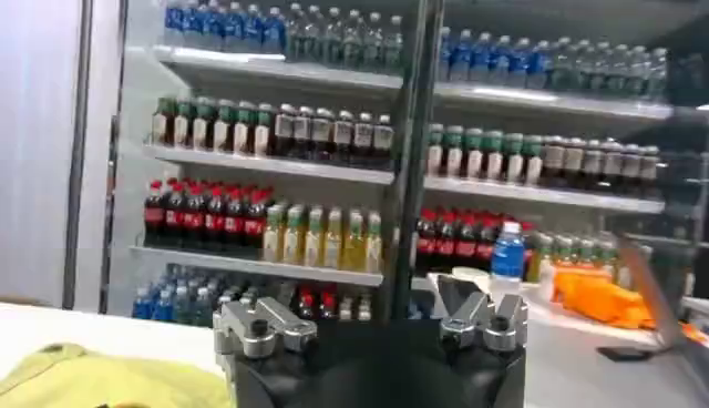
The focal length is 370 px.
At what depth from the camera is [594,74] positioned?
1.327 metres

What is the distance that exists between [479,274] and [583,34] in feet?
3.512

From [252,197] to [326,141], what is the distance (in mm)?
337

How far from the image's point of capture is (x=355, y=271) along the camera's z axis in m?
1.294

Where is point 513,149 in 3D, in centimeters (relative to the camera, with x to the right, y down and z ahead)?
(55.8, -22.3, 131.8)

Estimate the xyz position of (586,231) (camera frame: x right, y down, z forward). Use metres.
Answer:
(1.008, 0.089, 1.610)

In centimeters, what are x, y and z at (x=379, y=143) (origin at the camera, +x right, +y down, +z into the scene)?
(7.4, -24.1, 131.7)

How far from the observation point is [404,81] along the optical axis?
1.269m

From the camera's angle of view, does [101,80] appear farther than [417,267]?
Yes

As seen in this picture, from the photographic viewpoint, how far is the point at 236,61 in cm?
128.5

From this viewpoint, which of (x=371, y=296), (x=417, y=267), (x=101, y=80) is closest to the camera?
(x=417, y=267)

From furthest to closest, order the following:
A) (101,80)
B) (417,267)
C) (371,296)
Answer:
(101,80)
(371,296)
(417,267)

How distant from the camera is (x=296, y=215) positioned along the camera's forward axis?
130.2 centimetres

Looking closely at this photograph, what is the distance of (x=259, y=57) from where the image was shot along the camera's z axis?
4.387 ft

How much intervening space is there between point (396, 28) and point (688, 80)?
1.092m

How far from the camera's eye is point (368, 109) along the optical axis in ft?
5.094

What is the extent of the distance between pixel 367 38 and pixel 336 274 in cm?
84.5

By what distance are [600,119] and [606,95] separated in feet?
0.280

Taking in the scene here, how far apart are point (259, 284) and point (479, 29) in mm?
1303

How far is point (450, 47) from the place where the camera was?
51.75 inches

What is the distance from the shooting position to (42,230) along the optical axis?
1884 millimetres

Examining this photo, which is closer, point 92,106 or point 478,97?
point 478,97

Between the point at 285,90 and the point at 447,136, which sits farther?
the point at 285,90
